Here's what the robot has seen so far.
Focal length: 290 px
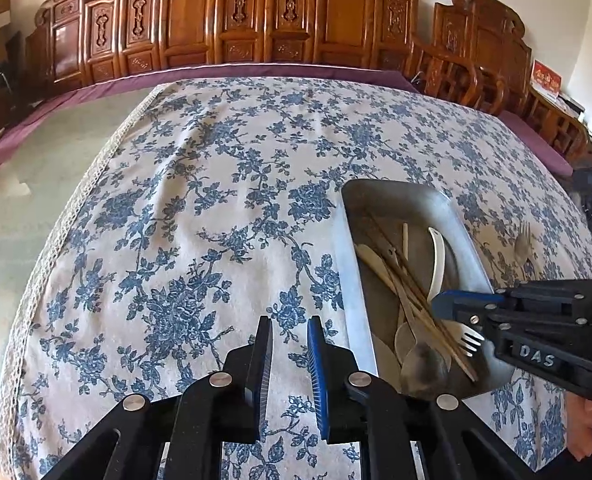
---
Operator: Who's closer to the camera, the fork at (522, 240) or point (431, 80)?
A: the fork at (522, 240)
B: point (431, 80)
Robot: A
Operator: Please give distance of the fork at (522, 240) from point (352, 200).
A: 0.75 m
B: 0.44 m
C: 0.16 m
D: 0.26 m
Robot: D
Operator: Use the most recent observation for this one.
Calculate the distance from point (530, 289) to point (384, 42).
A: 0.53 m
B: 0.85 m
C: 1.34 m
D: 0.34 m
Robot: C
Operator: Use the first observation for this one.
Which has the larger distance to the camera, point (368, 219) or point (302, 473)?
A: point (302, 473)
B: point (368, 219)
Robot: B
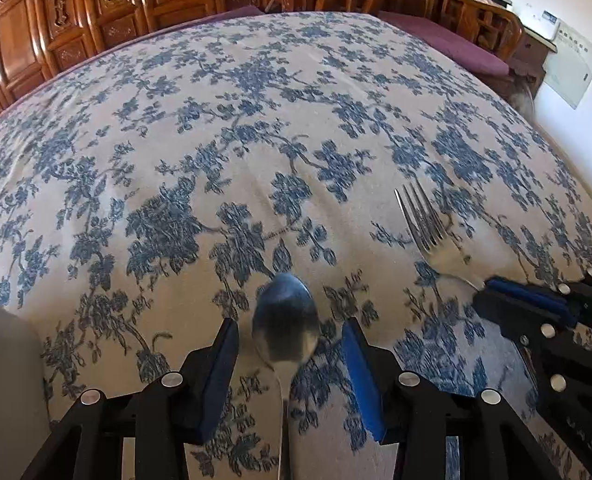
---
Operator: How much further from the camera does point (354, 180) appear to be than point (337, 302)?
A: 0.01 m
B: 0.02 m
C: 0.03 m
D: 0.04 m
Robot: D
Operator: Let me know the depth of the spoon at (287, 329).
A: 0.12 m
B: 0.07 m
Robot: A
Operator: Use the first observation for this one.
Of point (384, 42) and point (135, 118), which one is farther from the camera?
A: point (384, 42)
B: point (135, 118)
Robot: A
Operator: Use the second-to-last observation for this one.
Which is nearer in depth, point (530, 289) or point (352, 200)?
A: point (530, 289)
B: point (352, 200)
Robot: A
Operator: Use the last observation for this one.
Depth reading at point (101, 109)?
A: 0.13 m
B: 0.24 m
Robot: B
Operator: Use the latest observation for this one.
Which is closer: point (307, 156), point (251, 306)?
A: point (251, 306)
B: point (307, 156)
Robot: A
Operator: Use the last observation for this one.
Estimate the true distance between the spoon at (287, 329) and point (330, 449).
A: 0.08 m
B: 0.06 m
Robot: B
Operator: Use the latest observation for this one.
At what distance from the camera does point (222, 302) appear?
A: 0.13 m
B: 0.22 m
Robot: A
